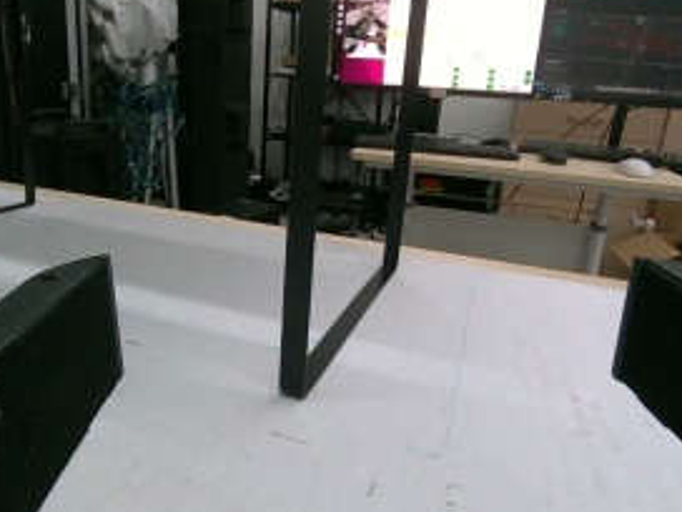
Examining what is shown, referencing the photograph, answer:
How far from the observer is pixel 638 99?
57.89 inches

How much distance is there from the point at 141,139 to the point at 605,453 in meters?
1.97

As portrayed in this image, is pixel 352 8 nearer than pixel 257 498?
No

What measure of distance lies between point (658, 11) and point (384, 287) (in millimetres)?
1450

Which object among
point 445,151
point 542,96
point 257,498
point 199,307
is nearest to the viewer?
point 257,498

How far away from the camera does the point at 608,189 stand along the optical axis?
1.19 meters

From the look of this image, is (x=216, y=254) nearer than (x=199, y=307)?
No

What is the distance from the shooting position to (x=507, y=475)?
7.90 inches

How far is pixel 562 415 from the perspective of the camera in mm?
241

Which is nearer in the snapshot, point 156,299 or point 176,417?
point 176,417

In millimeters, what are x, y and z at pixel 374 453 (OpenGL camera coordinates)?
(12, -74, -206)

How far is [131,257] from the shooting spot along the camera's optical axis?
39.0 cm

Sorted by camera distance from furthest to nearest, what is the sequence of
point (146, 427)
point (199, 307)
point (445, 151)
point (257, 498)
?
point (445, 151) > point (199, 307) > point (146, 427) > point (257, 498)

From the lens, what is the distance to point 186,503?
17.4 cm

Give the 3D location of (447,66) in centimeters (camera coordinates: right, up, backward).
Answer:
(30.5, 54.7, -157.4)

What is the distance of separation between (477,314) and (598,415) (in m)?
0.11

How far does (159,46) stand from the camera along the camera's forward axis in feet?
6.51

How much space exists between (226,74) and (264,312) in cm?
163.6

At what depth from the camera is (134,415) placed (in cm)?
21.4

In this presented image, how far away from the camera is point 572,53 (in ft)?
4.92

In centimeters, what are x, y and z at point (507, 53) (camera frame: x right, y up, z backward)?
(46.0, 56.1, -152.0)

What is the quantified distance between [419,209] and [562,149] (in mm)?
447

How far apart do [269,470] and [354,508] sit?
1.30 inches
